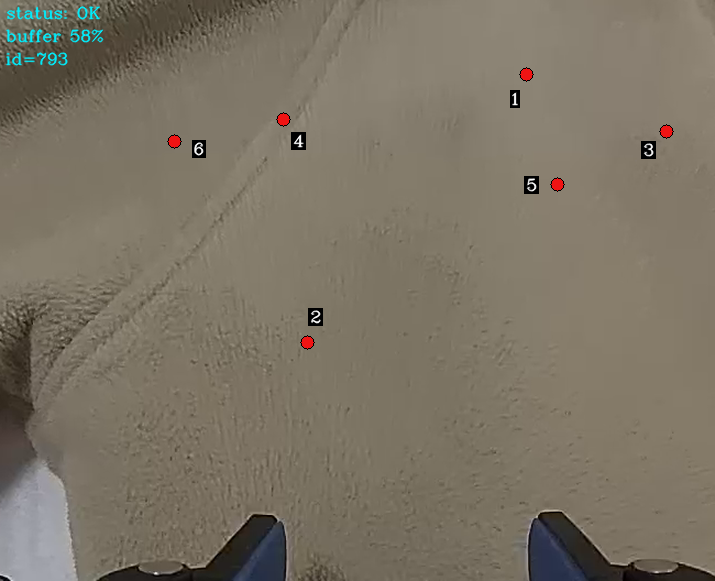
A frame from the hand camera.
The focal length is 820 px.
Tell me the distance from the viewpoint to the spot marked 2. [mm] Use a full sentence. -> Looking through the camera, the spot marked 2 is about 219 millimeters away.
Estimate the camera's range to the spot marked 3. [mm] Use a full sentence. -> By my estimate, the spot marked 3 is 245 millimeters from the camera.
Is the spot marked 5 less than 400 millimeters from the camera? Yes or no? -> Yes
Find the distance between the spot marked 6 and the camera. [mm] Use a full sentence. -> The range from the camera to the spot marked 6 is 259 millimeters.
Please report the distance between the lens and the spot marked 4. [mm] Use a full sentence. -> The scene depth at the spot marked 4 is 257 millimeters.
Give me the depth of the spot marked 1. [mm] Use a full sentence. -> Along the camera's viewing axis, the spot marked 1 is 257 millimeters out.
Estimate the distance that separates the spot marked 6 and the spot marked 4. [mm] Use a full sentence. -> The Euclidean distance from the spot marked 6 to the spot marked 4 measures 36 millimeters.
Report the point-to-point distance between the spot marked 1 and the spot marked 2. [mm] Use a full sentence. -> The distance from the spot marked 1 to the spot marked 2 is 115 millimeters.
